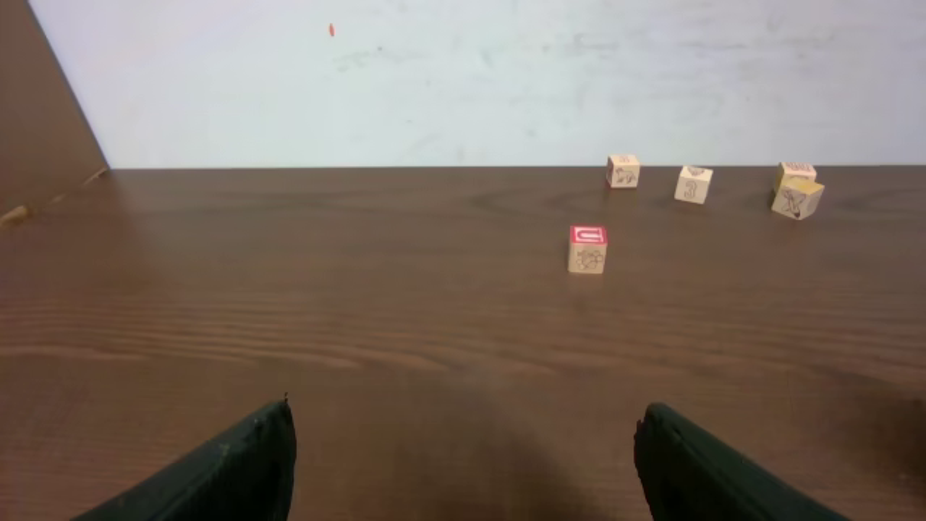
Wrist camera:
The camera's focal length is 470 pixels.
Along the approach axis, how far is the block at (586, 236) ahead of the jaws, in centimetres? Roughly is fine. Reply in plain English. Only counting the approach direction, the block at (586, 236) is forward of the fingertip plane by 29 centimetres.
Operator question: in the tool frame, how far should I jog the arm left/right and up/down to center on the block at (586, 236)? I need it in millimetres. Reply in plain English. To line the gripper up with the block at (586, 236) in its own frame, it should move 101 millimetres right and 83 millimetres down.
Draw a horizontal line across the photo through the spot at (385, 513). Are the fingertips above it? Yes.
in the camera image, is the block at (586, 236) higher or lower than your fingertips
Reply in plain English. In the camera image, the block at (586, 236) appears higher than the fingertips.
